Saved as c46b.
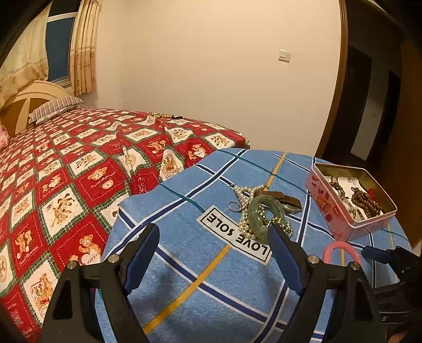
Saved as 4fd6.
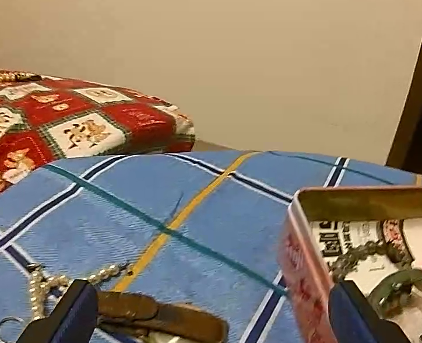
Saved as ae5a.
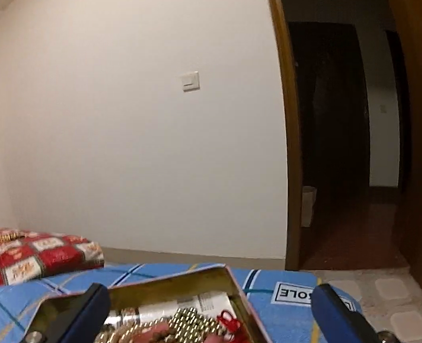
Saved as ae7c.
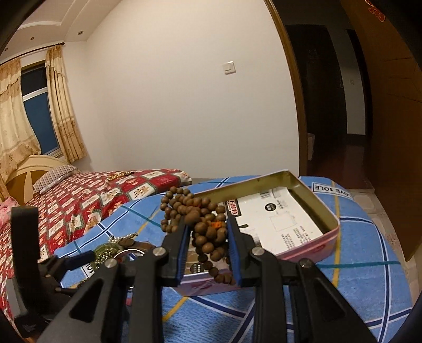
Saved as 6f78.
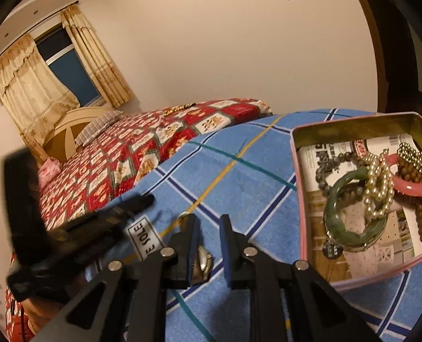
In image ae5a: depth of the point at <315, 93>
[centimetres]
~244.6 cm

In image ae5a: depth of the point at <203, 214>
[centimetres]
~129.7 cm

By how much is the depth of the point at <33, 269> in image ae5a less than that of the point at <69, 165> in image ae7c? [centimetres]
104.8 cm

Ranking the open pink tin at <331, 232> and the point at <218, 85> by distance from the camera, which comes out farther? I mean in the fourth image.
the point at <218, 85>

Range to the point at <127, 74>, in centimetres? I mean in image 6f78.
~178.7 cm

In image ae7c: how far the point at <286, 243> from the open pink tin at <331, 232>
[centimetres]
~6.9 cm

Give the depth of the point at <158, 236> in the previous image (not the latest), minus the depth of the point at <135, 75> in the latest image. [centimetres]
-159.2 cm

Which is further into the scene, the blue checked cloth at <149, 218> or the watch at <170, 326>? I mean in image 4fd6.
the blue checked cloth

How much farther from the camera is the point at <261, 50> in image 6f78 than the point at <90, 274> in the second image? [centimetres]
78.0 cm

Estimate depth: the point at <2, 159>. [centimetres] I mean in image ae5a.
~167.0 cm

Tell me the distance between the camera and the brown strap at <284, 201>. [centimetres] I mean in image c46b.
~23.0 cm

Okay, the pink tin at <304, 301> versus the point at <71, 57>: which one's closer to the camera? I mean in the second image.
the pink tin at <304, 301>

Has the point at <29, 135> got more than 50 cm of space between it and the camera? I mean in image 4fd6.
no

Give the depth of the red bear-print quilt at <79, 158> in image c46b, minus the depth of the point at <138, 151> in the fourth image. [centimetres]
-154.6 cm

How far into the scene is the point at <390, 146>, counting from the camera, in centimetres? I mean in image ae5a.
~231.3 cm

